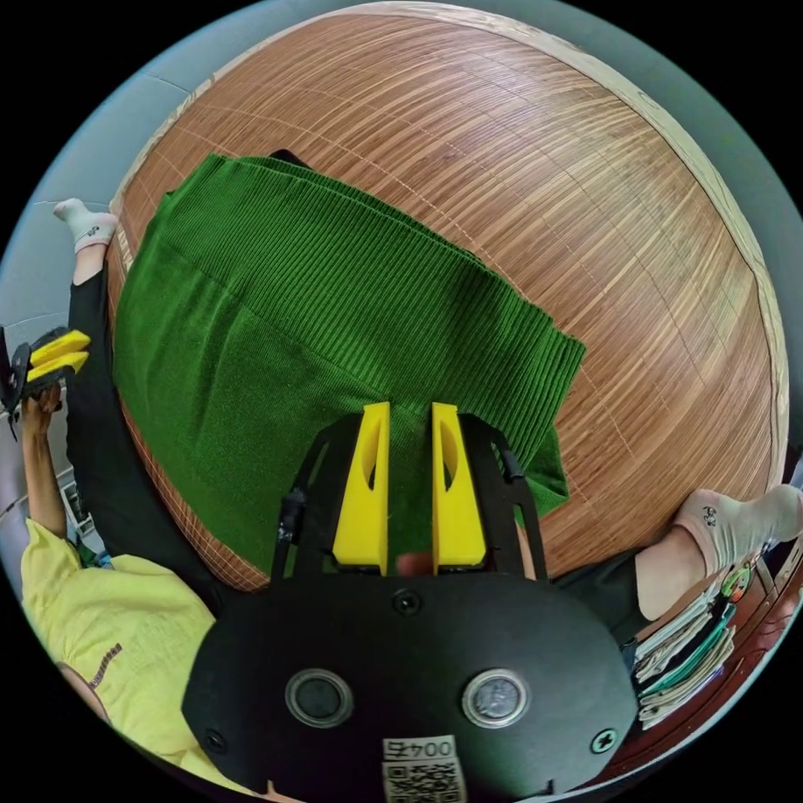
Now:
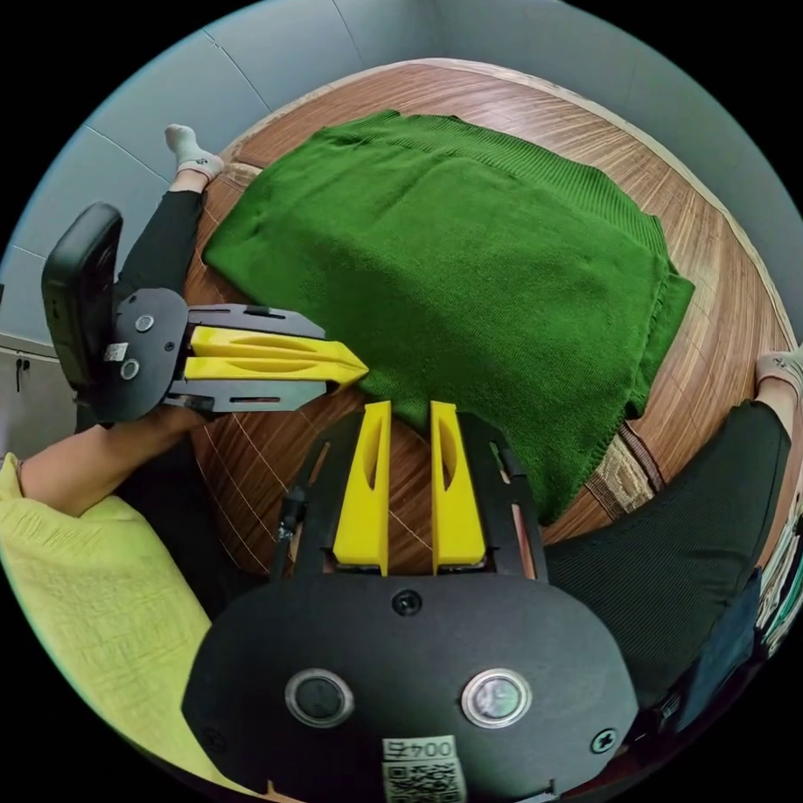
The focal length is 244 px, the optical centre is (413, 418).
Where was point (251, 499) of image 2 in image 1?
[215, 562]
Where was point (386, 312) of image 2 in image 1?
[236, 518]
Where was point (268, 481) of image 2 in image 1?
[220, 559]
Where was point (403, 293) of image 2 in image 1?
[241, 509]
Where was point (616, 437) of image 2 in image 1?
hidden
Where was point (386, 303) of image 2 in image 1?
[234, 512]
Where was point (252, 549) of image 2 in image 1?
[225, 580]
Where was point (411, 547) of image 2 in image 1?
hidden
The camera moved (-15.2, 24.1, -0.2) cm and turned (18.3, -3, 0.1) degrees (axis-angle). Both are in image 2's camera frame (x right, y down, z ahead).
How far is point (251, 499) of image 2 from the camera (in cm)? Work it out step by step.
Same point in image 1: (215, 562)
Lens distortion: too large to triangulate
Depth by eye ~ 21.8 cm
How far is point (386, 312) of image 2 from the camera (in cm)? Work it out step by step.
Same point in image 1: (236, 518)
Lens distortion: too large to triangulate
Depth by eye ~ 17.0 cm
